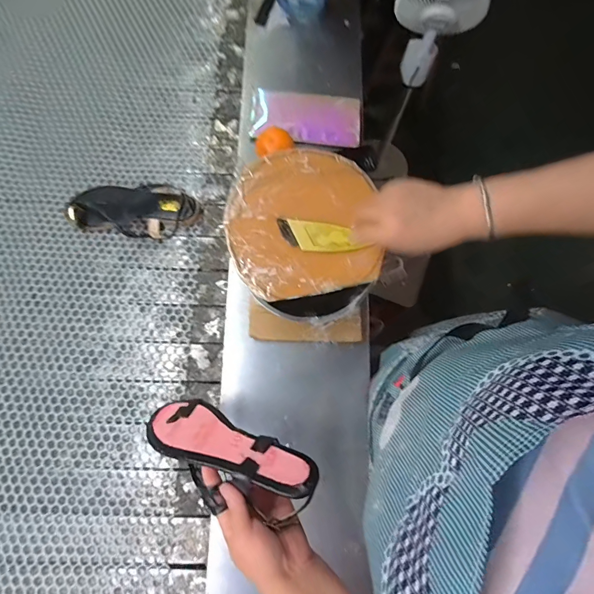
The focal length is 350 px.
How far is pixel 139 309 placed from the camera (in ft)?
2.013

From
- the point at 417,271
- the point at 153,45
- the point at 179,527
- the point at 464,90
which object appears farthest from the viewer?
the point at 464,90

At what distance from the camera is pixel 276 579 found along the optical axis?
33.6cm

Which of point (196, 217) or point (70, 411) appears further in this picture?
point (196, 217)

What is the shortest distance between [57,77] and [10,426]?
67.8cm

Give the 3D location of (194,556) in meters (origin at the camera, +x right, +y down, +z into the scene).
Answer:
(-0.150, 0.379, 0.518)

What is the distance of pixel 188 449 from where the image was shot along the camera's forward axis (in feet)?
1.290

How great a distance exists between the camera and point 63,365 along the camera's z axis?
22.90 inches

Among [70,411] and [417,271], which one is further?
[417,271]

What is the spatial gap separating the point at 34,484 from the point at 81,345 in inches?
8.36

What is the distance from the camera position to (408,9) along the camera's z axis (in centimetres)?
89.2

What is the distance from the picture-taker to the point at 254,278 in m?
0.525

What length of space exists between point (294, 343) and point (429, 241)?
0.286 metres

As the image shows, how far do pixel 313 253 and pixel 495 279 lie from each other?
103.7cm

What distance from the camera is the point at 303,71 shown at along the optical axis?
75.5cm

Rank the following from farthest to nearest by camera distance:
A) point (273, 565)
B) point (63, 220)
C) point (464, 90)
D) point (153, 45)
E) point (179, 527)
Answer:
1. point (464, 90)
2. point (153, 45)
3. point (63, 220)
4. point (179, 527)
5. point (273, 565)

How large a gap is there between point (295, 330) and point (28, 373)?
44.0 cm

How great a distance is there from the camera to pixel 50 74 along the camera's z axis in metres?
0.729

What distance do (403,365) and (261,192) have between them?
325 mm

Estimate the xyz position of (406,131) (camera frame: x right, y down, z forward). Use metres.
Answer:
(0.511, -0.769, 1.652)

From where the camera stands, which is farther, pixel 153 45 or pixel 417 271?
pixel 417 271

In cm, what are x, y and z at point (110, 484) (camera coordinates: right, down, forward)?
(-28.4, 28.6, 54.0)

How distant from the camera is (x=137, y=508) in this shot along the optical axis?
534 mm
